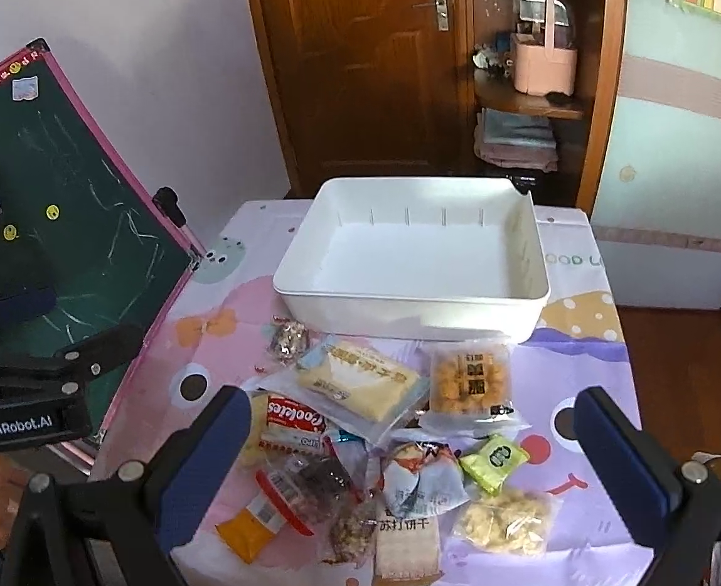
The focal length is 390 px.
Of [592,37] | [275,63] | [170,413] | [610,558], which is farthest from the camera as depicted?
[275,63]

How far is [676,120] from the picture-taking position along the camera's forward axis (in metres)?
0.667

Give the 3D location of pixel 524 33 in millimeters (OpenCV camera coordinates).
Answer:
(548, -915, 1029)

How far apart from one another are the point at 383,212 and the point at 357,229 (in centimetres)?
5.2

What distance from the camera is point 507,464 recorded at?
31.4 centimetres

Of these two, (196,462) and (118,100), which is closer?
(196,462)

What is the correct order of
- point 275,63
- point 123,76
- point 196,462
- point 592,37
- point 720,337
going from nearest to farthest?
point 196,462 < point 592,37 < point 123,76 < point 720,337 < point 275,63

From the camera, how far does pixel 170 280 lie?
806mm

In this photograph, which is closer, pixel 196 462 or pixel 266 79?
pixel 196 462

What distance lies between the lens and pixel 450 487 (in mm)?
272

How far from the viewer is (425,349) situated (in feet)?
1.489

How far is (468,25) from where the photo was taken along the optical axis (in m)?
1.158

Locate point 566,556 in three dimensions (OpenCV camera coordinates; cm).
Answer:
(18.0, 25.1, 25.6)

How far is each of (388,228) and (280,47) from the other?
4.351ft

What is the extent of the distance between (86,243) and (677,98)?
140.3 cm

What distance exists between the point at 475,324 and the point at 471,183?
9.41 inches

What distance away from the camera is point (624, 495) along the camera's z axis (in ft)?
0.224

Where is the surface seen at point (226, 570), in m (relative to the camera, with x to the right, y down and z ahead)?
(-0.147, 0.282, 0.300)

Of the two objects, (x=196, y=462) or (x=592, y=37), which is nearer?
(x=196, y=462)

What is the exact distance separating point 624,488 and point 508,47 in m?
1.511

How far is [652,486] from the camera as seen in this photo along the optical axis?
57 millimetres

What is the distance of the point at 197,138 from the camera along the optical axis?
1.223 meters

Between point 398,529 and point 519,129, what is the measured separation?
1.317 metres
